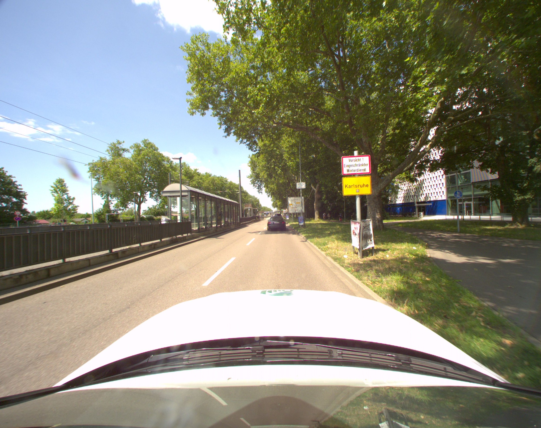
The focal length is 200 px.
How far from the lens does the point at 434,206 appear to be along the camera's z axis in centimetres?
4029

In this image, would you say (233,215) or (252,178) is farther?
(252,178)

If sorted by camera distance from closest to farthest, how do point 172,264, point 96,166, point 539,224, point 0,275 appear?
1. point 0,275
2. point 172,264
3. point 539,224
4. point 96,166

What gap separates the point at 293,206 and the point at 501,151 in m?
28.8

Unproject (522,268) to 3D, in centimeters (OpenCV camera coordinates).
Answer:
(637, 141, 519)

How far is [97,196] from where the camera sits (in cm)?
4300

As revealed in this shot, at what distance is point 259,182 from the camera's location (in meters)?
47.8

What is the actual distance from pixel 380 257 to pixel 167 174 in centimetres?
5100

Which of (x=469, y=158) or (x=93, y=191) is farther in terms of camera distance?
(x=93, y=191)

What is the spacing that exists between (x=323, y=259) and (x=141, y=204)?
165 ft

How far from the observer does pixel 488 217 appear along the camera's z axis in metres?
28.0

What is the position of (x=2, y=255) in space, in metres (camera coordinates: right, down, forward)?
(-5.50, 0.84, 4.10)

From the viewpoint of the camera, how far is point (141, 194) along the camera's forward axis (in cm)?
4160

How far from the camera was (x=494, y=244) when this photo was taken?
370 inches

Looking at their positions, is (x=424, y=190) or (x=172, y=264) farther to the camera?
(x=424, y=190)

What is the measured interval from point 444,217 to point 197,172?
197 feet

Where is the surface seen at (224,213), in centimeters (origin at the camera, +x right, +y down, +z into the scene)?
(-522, 6, 2117)

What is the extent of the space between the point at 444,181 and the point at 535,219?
56.5ft

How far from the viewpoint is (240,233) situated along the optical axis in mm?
18267

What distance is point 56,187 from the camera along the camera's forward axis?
1252 inches

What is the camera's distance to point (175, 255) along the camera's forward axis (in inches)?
323

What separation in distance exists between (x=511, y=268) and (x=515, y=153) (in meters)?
21.7

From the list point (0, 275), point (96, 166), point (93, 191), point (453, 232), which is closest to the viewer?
point (0, 275)
